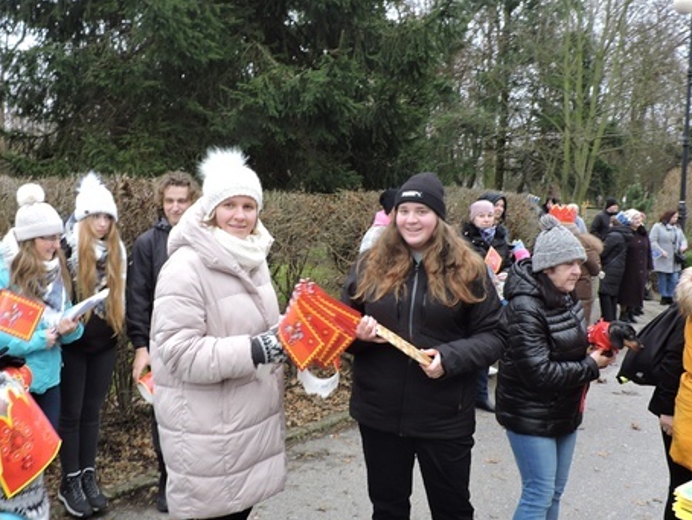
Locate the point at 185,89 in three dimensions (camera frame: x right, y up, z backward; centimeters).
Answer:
(-265, 281, -1042)

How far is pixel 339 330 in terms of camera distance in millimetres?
2683

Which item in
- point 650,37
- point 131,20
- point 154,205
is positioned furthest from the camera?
point 650,37

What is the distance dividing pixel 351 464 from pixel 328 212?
293 cm

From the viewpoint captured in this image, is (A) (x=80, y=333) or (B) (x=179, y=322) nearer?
(B) (x=179, y=322)

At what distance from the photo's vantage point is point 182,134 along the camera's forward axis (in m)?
10.3

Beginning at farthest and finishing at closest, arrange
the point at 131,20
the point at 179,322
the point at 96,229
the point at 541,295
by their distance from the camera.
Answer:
the point at 131,20
the point at 96,229
the point at 541,295
the point at 179,322

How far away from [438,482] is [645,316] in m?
11.0

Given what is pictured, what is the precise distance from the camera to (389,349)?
9.86 feet

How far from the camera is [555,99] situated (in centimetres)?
2298

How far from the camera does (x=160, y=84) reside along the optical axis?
990cm

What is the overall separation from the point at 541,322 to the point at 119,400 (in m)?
3.56

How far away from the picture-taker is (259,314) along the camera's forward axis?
108 inches

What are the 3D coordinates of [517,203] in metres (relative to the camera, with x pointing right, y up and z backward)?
(3.17, 1.06, -12.41)

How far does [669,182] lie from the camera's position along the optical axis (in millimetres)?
24665

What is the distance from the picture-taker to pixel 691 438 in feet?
10.2

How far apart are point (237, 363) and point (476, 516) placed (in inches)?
103

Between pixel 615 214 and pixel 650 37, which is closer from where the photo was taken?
pixel 615 214

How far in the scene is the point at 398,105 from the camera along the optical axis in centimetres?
1081

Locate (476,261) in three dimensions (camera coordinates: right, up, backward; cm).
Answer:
(59, -1, -303)

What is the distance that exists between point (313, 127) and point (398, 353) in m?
7.87

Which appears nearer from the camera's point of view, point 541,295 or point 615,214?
point 541,295

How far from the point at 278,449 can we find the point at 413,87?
9.32 metres
